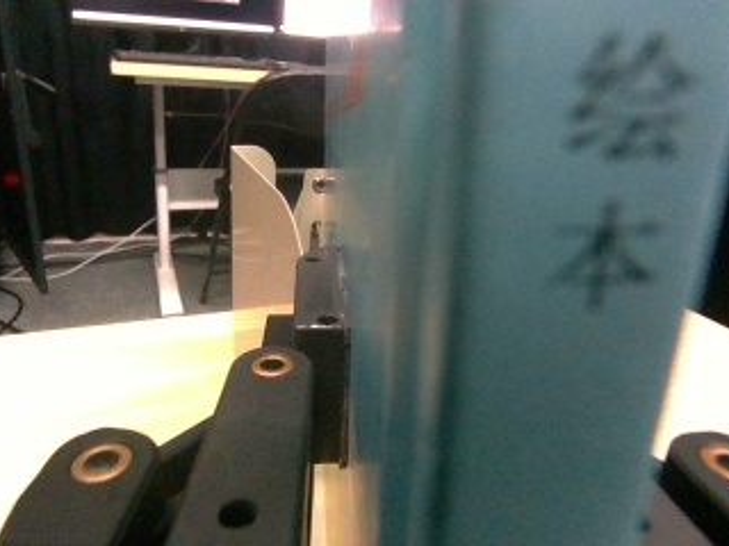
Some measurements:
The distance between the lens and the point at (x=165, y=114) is 1.68 metres.
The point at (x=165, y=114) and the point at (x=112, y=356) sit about 1.55 metres from each other.
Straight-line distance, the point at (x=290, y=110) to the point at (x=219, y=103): 0.70 metres.
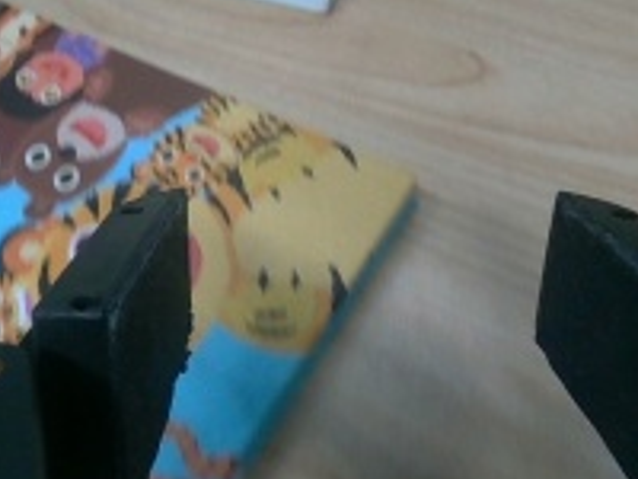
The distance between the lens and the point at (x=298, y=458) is 0.12 metres.
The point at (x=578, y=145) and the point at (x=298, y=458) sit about 0.09 metres from each other.
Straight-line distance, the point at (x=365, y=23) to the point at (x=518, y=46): 0.04 metres.
